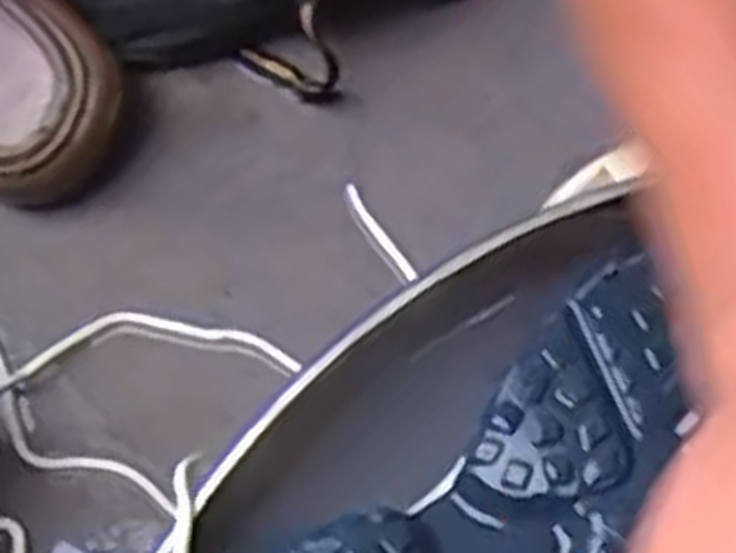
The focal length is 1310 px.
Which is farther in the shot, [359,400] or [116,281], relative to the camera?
[116,281]

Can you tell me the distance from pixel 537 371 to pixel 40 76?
32.9 centimetres

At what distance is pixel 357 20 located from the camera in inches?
27.42

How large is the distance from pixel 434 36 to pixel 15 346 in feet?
0.927

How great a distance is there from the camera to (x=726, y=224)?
34.2cm

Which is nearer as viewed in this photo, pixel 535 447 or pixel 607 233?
pixel 535 447

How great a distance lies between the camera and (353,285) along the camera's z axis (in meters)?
0.661

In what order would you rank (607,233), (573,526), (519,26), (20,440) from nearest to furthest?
(573,526) → (607,233) → (20,440) → (519,26)

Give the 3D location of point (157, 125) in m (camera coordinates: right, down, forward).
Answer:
(-0.116, -0.083, 0.714)

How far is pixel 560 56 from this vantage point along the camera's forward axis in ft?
2.265

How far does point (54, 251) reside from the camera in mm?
676

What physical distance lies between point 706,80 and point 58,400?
1.319 ft

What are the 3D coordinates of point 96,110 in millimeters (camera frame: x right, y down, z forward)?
(-140, -85, 670)

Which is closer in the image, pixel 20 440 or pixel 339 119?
pixel 20 440

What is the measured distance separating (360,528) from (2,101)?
0.347m

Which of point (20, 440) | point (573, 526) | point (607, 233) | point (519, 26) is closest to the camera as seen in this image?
point (573, 526)

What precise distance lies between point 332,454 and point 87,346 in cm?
21.9

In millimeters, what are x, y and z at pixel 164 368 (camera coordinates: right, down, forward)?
(-100, 45, 647)

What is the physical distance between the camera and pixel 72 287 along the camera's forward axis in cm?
66.5

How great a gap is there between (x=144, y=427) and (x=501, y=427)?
0.241 metres

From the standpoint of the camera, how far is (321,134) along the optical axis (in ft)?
2.314

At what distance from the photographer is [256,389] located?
635mm

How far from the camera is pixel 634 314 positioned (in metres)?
0.456
